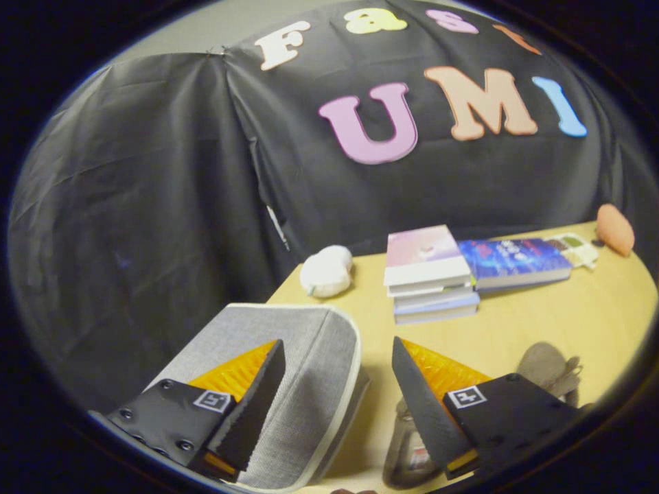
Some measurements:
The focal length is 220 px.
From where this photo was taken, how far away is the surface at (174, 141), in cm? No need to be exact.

51 centimetres, roughly.

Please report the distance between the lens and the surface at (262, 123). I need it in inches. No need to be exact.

The camera is 29 inches from the surface at (262, 123).

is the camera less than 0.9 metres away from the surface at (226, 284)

Yes

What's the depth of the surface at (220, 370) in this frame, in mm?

Its depth is about 91 millimetres.

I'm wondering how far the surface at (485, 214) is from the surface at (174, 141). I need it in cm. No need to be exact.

It's about 108 centimetres.

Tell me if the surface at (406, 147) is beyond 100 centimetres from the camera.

No

